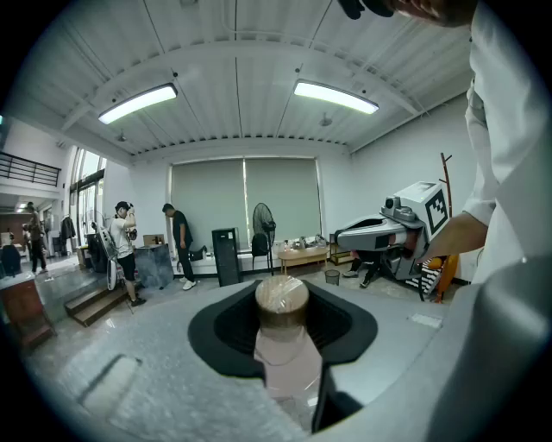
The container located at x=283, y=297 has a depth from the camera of 8cm.
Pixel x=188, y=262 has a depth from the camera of 210cm.
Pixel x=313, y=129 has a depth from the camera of 219cm.
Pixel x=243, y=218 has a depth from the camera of 262cm.
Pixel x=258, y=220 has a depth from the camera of 229cm.
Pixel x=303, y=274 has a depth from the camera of 238cm.
